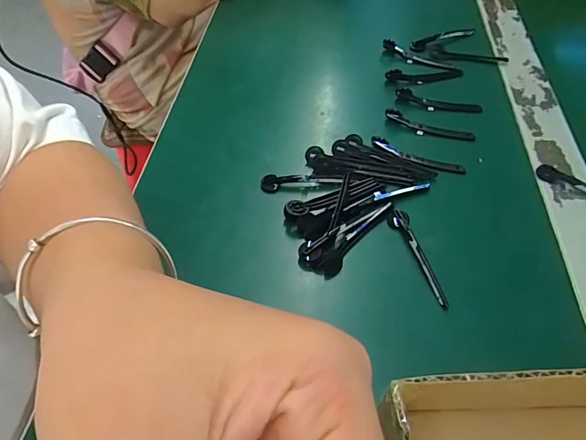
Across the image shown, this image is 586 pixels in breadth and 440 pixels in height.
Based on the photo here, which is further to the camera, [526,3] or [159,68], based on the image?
[159,68]

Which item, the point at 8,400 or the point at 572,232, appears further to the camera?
the point at 572,232

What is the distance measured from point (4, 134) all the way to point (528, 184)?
1.125 ft

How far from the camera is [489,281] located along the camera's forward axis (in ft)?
0.855

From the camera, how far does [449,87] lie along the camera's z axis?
0.369 metres

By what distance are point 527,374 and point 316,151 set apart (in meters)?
0.201

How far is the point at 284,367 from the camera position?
3.74 inches

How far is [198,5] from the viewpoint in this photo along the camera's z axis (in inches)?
17.80

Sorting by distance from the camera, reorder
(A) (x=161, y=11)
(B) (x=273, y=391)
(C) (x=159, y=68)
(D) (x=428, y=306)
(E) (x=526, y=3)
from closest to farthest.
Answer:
(B) (x=273, y=391), (D) (x=428, y=306), (A) (x=161, y=11), (E) (x=526, y=3), (C) (x=159, y=68)

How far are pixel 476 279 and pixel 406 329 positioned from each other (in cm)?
5.7

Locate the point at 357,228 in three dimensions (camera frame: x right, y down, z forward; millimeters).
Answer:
(44, 6, 274)

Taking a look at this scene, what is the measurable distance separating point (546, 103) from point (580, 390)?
0.823 ft

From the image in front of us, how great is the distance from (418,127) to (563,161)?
0.111 meters

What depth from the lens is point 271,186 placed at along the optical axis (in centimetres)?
30.1

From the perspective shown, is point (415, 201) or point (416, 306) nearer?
point (416, 306)

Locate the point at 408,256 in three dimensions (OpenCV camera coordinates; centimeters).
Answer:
(7.4, 2.3, 26.0)

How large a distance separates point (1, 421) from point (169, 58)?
1.901 ft

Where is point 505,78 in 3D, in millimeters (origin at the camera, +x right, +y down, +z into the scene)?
(196, -130, 372)

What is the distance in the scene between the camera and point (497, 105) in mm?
350

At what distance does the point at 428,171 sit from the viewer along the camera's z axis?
30.4 centimetres

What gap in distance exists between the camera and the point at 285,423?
91mm

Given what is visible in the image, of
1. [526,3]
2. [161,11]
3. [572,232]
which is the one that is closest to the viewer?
[572,232]

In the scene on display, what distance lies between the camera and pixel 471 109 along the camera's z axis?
344 mm
